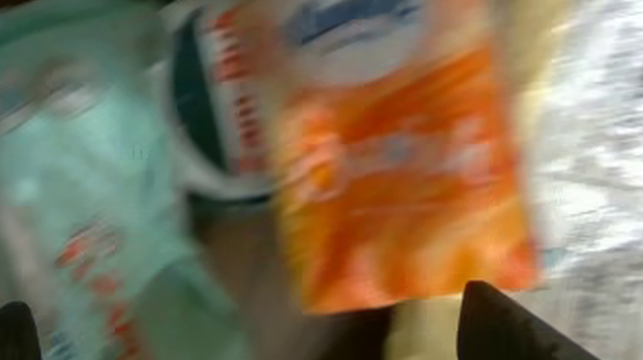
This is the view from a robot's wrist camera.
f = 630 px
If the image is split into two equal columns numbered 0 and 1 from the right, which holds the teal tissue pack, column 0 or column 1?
column 1
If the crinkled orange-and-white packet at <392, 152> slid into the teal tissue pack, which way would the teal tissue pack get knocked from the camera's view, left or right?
left
